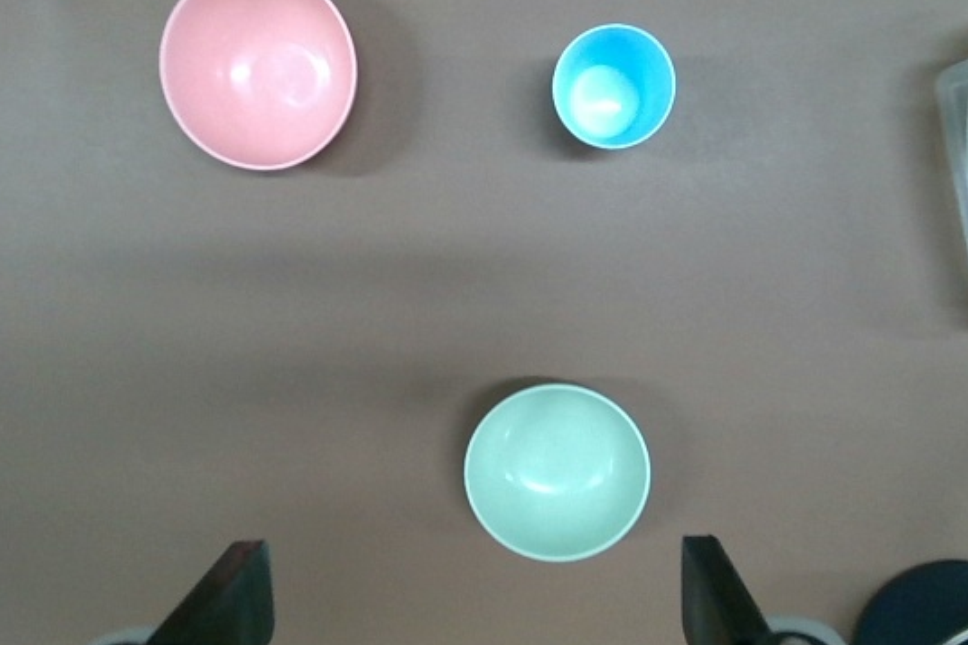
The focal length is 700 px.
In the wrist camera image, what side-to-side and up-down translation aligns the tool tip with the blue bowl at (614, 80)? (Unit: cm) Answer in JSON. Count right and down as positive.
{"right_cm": 7.9, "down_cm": -17.1}

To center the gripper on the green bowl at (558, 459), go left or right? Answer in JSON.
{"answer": "right"}

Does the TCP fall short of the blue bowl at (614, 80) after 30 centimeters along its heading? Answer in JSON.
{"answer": true}

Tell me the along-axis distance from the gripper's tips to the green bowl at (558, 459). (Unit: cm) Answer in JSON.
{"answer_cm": 37.7}

